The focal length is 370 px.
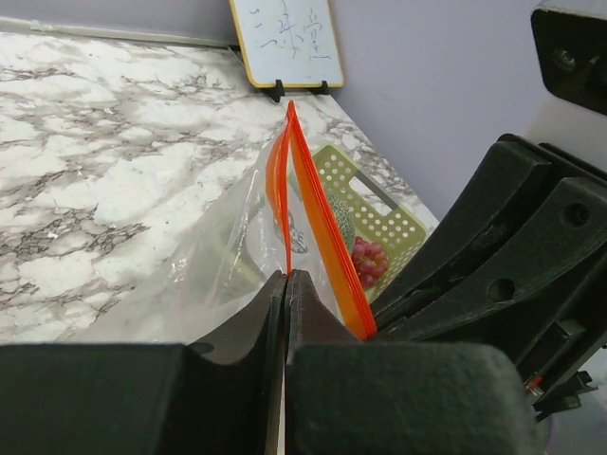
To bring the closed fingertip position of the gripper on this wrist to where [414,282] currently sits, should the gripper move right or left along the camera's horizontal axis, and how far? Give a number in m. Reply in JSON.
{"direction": "right", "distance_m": 0.049}

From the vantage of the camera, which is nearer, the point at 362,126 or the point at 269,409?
the point at 269,409

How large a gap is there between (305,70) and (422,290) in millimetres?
707

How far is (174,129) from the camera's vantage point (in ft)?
1.716

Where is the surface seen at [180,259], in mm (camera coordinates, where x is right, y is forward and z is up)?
(-140, 411, -30)

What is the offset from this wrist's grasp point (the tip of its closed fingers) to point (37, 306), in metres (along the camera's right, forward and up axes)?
(-0.223, 0.165, -0.045)

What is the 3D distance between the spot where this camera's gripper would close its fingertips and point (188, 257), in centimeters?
29.5

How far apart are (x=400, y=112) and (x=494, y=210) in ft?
2.372

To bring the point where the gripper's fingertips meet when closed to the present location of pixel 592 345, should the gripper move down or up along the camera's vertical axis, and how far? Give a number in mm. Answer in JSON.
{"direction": "down", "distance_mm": 24}

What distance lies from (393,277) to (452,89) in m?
0.432

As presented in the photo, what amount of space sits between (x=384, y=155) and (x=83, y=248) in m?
0.655

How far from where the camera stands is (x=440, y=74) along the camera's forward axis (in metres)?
0.731

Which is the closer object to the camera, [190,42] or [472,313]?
[472,313]

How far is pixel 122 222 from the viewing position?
15.77 inches

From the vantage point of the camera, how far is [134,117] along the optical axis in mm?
497

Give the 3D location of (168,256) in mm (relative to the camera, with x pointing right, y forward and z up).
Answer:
(-152, 407, -26)

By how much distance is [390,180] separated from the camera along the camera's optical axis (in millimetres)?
766

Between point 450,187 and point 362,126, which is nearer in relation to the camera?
point 450,187

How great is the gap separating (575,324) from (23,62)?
0.603 m

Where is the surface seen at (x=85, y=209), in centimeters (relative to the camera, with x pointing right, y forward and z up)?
(-23.2, 38.6, 2.4)

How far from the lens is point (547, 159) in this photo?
0.443 feet

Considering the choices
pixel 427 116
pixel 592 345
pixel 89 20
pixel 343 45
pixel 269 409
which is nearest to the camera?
pixel 269 409

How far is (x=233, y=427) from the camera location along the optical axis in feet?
0.177

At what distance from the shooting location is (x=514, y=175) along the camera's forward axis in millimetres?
134

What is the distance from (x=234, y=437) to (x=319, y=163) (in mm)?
537

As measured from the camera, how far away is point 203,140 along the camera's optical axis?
1.778 ft

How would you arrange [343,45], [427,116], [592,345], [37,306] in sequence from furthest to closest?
[343,45] → [427,116] → [37,306] → [592,345]
